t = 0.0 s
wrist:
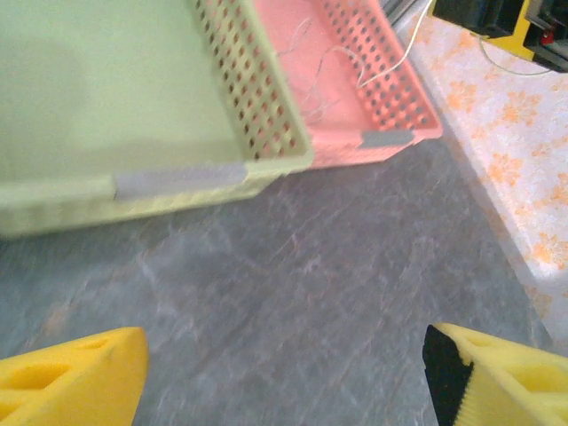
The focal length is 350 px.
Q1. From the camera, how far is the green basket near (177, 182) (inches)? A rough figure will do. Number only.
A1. 8

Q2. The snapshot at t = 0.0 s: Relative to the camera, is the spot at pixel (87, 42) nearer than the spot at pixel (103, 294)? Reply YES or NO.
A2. NO

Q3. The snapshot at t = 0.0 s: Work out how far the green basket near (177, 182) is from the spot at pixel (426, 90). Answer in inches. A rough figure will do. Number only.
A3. 23

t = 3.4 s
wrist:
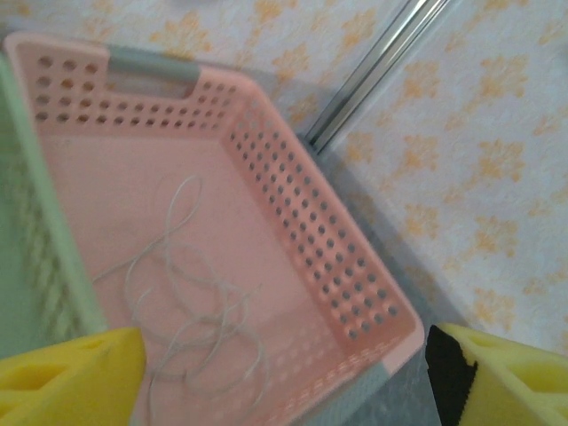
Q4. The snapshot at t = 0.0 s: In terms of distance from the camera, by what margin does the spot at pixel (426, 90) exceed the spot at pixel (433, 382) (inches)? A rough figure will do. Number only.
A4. 21

